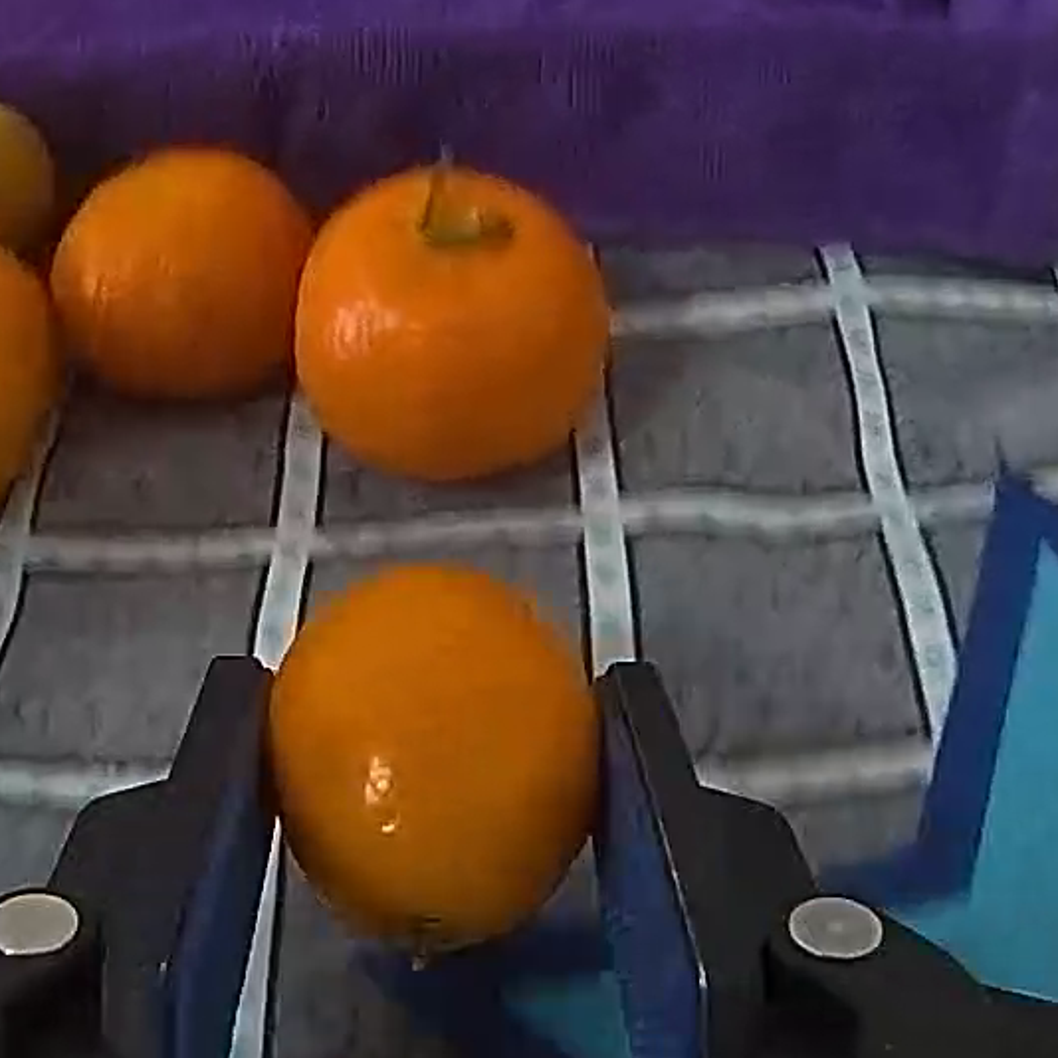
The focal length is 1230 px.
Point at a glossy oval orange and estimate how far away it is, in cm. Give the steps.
Position in the image: (432, 753)
Opposite edges: (270, 757), (599, 757)
Size in the image = 599 − 270 = 329 px
True size ≈ 2.9 cm
Depth = focal length × true size ÷ size in the image = 1230 × 2.9 ÷ 329 = 10.8 cm
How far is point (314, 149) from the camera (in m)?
0.193
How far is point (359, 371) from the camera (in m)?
0.157
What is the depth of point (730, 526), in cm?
16.1
